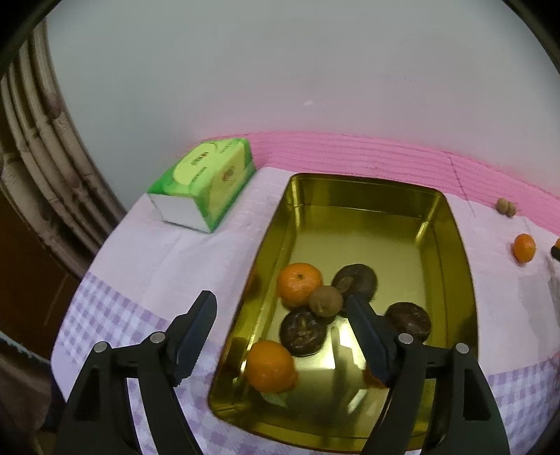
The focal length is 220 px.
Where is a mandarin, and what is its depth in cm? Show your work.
Position in the image: (299, 284)
Opposite edges: (281, 302), (311, 265)
Size in pixels = √((311 - 281)² + (302 - 265)²) = 48 px
Actual size ≈ 4.0 cm
Depth = focal length · actual size / size in pixels = 220 · 4.0 / 48 = 18.3 cm
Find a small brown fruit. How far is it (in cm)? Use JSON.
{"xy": [326, 301], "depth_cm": 14.9}
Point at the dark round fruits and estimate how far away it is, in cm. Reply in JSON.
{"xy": [356, 279], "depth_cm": 16.2}
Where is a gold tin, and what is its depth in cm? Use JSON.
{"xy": [451, 223], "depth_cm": 16.5}
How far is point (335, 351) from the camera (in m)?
0.15
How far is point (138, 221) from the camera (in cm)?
30.6
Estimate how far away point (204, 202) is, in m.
0.24
